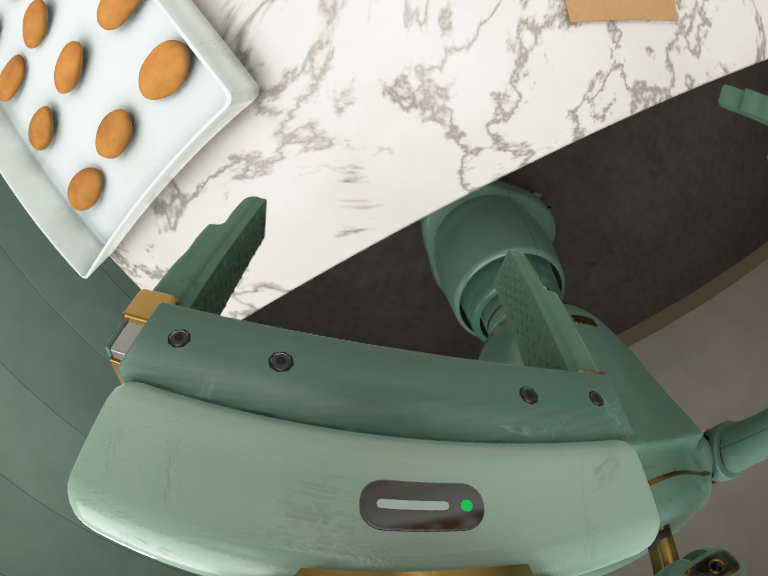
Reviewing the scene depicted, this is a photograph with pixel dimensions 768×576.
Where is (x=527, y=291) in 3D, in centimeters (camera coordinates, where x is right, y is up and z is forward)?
(5.8, -0.1, 12.9)

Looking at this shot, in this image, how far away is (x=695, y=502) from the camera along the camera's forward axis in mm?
251

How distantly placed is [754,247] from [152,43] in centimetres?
288.2

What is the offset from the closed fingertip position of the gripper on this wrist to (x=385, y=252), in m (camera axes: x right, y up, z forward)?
(0.004, 0.124, 1.238)

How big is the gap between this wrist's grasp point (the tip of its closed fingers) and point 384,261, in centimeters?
126.7

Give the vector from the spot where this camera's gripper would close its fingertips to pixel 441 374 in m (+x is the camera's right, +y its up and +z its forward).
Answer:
(0.010, -0.038, -0.086)

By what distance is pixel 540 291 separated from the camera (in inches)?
4.97

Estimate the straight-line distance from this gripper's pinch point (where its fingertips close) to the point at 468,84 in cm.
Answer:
31.3

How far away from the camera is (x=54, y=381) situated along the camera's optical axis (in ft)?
2.413

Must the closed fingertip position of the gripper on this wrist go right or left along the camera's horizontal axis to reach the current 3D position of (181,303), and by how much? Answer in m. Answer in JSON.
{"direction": "left", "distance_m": 0.056}

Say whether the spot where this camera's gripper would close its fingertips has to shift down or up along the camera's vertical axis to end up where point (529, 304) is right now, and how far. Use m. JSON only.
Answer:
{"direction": "down", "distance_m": 0.027}

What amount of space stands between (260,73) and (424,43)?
0.650 ft

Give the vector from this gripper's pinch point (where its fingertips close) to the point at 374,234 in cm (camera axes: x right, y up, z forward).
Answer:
(-1.5, 5.4, 32.6)

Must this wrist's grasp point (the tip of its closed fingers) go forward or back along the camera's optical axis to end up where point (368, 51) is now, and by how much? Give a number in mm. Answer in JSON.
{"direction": "forward", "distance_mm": 177}

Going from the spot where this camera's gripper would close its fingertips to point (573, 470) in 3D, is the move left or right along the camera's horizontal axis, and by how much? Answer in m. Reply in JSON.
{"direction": "right", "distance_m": 0.034}

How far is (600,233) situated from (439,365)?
62.24 inches

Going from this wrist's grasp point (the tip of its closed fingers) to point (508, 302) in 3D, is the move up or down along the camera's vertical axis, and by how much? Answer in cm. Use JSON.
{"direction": "down", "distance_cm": 2.7}

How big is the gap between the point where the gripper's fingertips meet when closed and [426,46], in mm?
313

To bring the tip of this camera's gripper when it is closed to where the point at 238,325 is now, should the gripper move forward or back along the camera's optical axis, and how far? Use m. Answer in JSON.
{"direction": "back", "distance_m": 0.088}

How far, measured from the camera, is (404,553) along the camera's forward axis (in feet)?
0.119
